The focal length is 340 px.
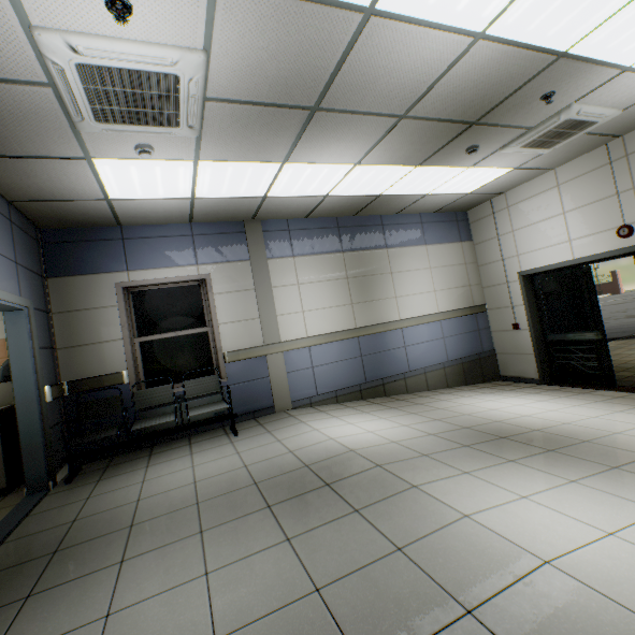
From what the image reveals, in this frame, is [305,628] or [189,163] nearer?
[305,628]

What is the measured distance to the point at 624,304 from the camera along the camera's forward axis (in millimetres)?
20419

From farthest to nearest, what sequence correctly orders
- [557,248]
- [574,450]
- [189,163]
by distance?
[557,248] → [189,163] → [574,450]

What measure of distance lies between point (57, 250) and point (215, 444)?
3.51m

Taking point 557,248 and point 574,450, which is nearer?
point 574,450

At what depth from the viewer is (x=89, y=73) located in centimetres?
226

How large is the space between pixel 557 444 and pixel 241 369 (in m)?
4.24

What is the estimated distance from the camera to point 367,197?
5.74m

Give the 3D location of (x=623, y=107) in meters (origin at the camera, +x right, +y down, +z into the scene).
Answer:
(3.76, -2.58, 4.16)

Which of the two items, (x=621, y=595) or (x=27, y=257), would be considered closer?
(x=621, y=595)

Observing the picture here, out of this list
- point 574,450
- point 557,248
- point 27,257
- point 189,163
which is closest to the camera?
point 574,450

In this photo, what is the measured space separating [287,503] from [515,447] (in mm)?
2213

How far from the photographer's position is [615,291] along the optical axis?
3191 centimetres

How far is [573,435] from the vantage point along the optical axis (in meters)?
3.55

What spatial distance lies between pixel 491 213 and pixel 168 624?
800 centimetres

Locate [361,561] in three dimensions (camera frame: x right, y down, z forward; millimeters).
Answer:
(240, 1326, 1912)

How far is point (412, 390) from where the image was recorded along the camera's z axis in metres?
6.81

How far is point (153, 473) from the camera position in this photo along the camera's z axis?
3.89m

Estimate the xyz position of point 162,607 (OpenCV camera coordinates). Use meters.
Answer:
(-0.81, 1.51, 1.83)

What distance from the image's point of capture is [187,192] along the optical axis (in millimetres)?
4411

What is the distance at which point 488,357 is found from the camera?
25.1 ft

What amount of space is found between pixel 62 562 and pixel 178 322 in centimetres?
352

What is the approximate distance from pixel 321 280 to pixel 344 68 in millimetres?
3857
